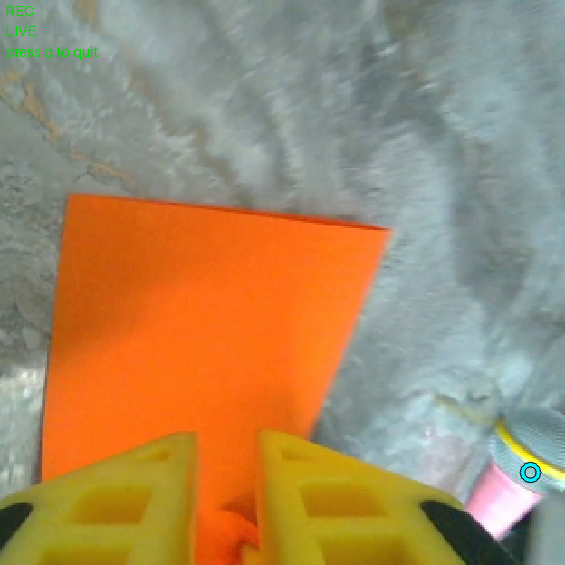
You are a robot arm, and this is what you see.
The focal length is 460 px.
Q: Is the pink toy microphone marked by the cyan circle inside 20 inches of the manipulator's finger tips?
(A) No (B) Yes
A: B
